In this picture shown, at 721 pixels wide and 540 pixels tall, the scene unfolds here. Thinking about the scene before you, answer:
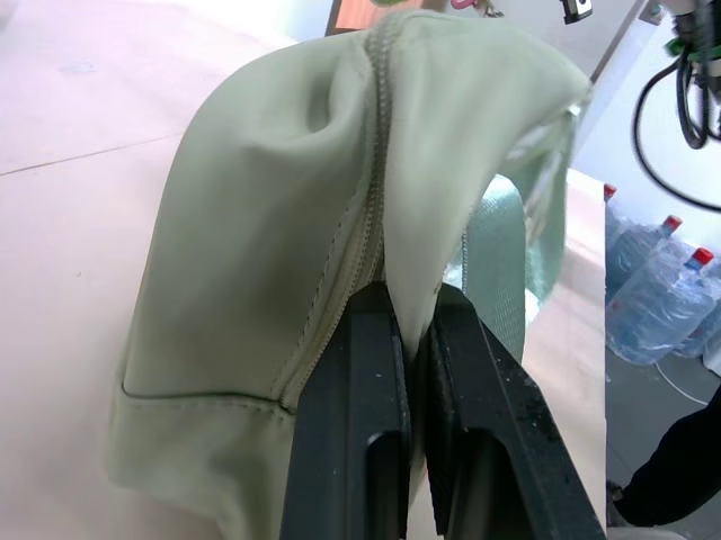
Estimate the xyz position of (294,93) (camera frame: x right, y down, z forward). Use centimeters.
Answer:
(-1.5, -3.9, 9.8)

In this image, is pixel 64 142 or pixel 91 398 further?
pixel 64 142

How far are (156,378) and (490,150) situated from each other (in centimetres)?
8.9

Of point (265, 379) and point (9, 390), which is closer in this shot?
point (265, 379)

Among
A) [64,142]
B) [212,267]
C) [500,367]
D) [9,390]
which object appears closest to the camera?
[500,367]

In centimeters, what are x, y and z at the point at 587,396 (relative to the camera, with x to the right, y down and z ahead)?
(14.1, 8.0, 27.5)

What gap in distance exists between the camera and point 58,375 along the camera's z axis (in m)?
0.184

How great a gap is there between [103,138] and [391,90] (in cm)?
33.4

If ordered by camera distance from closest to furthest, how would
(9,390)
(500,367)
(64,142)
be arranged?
1. (500,367)
2. (9,390)
3. (64,142)

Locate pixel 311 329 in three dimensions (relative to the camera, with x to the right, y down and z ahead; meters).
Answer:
(-0.011, 0.013, 0.100)

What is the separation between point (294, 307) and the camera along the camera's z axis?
10.0 centimetres

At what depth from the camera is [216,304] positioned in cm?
9.7

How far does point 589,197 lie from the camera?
637mm

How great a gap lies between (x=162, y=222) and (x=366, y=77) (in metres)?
0.053

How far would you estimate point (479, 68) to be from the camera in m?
0.090

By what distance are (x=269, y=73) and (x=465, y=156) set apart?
0.168 feet

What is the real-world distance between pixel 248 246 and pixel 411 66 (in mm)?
49

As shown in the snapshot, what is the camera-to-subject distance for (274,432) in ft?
0.343

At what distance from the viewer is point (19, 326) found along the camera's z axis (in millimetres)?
196

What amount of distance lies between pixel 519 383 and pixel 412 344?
17mm

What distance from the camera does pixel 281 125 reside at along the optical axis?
9.4 centimetres

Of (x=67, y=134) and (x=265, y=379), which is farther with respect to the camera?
(x=67, y=134)

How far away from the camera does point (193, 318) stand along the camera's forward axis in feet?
0.319
